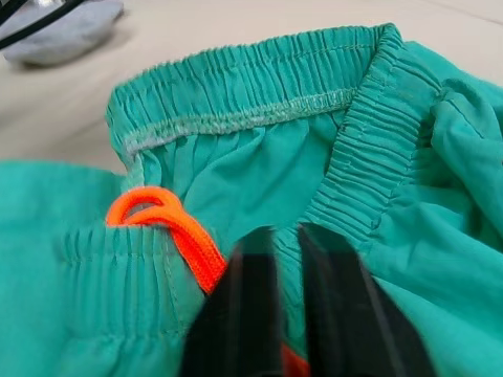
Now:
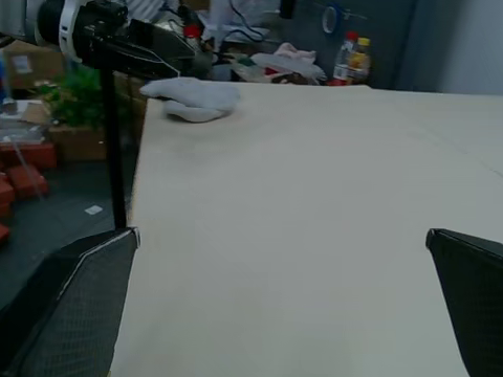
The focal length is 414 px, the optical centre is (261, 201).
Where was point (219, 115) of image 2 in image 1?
[91, 46]
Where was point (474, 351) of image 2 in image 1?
on the gripper
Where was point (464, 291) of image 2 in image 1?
on the gripper
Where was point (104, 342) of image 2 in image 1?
on the gripper
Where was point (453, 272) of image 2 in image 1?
on the gripper
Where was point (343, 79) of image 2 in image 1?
out of view
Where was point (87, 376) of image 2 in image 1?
on the gripper
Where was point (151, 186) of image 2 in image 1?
out of view
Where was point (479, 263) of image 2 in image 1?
on the gripper
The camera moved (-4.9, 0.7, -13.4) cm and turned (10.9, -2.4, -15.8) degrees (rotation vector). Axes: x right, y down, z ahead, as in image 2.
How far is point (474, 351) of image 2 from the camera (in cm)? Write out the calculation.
Match in image 1: it moves with the camera, so can't triangulate
Depth ≈ 8.3 cm
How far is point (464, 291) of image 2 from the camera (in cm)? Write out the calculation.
Match in image 1: it moves with the camera, so can't triangulate
Depth ≈ 8.8 cm
